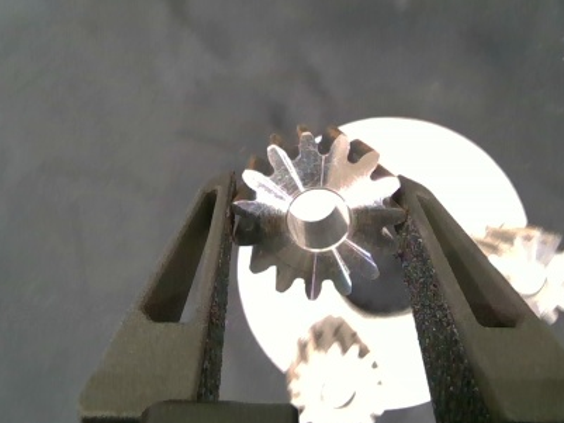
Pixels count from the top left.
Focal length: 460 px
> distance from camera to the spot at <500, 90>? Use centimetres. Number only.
21.6
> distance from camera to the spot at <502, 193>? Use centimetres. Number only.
21.4
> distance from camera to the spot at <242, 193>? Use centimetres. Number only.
12.2
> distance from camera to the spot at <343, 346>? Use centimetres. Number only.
19.8
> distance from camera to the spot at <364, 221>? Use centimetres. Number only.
11.0
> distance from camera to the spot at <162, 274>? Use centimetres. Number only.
8.6
